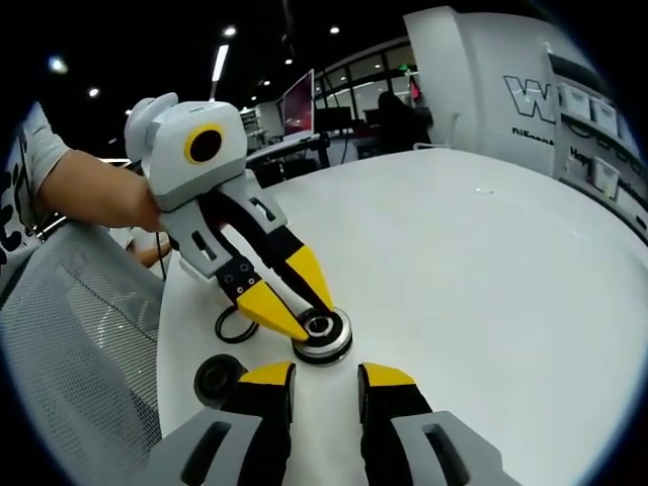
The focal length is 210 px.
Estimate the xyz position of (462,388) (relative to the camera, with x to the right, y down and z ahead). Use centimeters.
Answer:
(8.4, 8.2, 9.5)

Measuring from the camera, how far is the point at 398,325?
0.147 m

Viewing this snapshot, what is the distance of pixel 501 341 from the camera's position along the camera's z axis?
4.31 inches

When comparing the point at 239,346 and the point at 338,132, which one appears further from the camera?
the point at 338,132

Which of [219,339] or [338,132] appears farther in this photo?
[338,132]

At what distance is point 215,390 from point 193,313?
11.5cm

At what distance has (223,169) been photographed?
0.125 m

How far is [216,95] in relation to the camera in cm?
282.9

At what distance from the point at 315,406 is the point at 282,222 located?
0.125 m

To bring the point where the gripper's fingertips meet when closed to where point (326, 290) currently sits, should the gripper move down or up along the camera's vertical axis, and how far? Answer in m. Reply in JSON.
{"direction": "up", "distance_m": 0.040}

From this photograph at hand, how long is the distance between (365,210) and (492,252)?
196 mm

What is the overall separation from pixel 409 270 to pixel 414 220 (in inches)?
4.27

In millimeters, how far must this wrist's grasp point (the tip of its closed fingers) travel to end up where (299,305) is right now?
65

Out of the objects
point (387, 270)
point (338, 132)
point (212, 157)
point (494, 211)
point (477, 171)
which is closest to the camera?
point (212, 157)

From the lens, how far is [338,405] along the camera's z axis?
4.18 inches

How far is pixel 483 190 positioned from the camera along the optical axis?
33.8cm

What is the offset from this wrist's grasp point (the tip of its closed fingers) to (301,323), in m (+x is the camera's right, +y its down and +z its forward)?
(-0.021, -0.017, 0.014)

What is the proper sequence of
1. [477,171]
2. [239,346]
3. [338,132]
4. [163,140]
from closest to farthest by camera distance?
[163,140]
[239,346]
[477,171]
[338,132]

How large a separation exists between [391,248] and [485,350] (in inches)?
5.75

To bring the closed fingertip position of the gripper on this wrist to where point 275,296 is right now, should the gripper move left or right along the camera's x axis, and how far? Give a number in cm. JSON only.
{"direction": "left", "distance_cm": 3.4}

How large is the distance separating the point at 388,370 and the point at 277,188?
0.513 metres

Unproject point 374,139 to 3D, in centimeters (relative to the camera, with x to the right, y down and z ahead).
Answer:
(45.3, -112.2, 179.0)

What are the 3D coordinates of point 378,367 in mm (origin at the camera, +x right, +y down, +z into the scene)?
(26, 55, 95)

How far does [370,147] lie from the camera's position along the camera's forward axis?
1.820 m

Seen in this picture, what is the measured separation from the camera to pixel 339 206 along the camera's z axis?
349 mm

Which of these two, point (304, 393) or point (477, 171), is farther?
point (477, 171)

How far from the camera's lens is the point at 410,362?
0.120m
